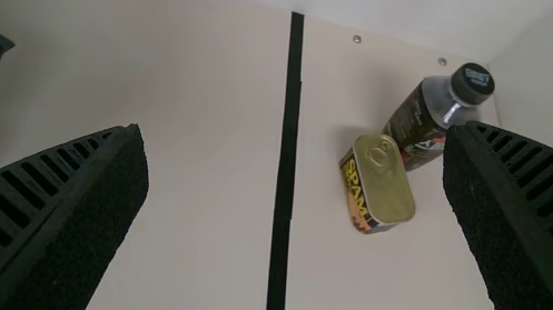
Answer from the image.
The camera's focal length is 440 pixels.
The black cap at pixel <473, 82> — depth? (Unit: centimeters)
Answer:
Approx. 41.3 centimeters.
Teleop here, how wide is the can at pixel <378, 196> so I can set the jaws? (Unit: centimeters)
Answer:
Approx. 6.6 centimeters.
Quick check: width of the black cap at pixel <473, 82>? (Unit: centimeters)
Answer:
Approx. 3.8 centimeters.
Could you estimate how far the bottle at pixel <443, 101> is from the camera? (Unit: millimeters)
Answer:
Approx. 434 millimeters.
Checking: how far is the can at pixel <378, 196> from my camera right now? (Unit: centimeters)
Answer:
Approx. 45.2 centimeters.
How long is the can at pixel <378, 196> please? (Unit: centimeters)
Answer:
Approx. 10.3 centimeters.
